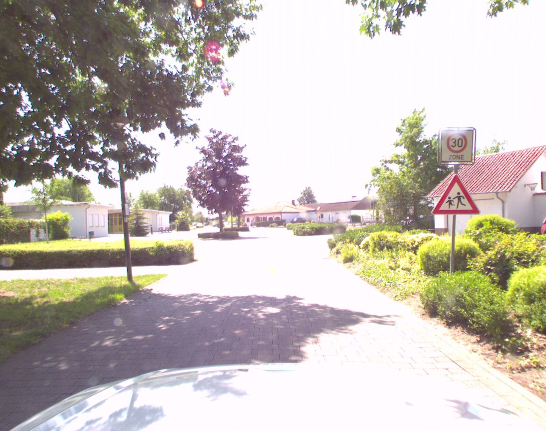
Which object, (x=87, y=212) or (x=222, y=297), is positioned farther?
(x=87, y=212)

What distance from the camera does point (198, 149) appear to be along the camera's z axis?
3648 centimetres

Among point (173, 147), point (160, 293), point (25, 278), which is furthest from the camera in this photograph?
point (25, 278)

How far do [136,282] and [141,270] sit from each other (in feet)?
7.97

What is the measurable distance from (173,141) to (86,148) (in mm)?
1794

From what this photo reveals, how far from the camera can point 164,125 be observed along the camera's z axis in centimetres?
724

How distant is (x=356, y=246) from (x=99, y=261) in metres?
9.55

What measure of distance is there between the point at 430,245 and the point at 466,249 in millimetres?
715

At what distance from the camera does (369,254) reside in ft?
40.0

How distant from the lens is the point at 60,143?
758 cm

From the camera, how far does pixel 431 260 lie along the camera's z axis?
838 cm

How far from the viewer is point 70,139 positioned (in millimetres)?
8150

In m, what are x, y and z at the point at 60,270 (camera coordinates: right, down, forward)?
(-7.00, 1.78, 12.28)

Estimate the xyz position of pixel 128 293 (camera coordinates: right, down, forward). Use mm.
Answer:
(-3192, 1696, 8248)

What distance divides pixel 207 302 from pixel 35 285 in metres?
5.20

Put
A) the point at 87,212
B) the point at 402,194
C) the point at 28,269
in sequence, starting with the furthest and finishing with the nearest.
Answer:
1. the point at 87,212
2. the point at 402,194
3. the point at 28,269

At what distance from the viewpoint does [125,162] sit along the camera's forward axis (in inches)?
309

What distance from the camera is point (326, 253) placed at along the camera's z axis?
16043 mm

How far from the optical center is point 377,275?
28.9 feet

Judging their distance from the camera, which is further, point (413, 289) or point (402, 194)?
point (402, 194)

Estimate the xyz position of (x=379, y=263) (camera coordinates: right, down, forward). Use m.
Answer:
(2.93, 1.34, 10.62)

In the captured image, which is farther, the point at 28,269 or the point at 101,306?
the point at 28,269

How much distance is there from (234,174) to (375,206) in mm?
13171
